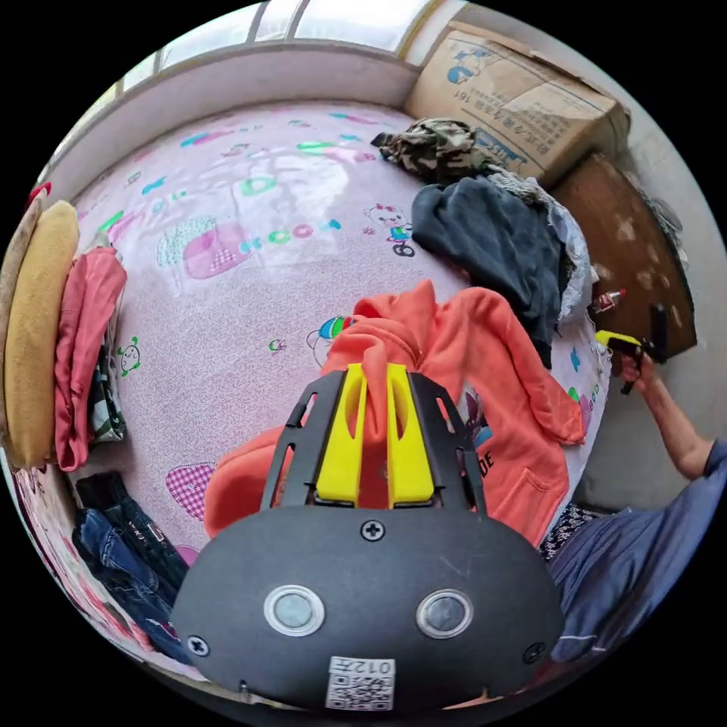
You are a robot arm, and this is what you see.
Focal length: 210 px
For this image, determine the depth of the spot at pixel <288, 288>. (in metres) 0.33
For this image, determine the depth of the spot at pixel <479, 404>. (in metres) 0.32
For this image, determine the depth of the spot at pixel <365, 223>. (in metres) 0.41
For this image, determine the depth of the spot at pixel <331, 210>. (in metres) 0.40
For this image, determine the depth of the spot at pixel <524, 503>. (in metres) 0.34
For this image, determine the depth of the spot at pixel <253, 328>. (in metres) 0.30
